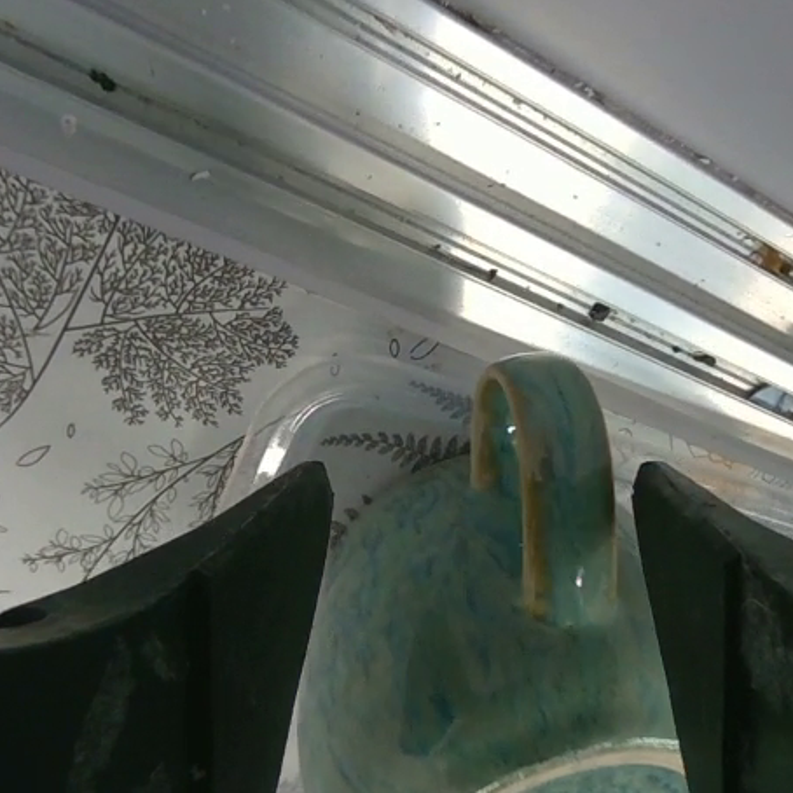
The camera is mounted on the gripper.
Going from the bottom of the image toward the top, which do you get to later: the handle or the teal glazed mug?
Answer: the handle
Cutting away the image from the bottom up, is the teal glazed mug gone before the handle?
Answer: yes
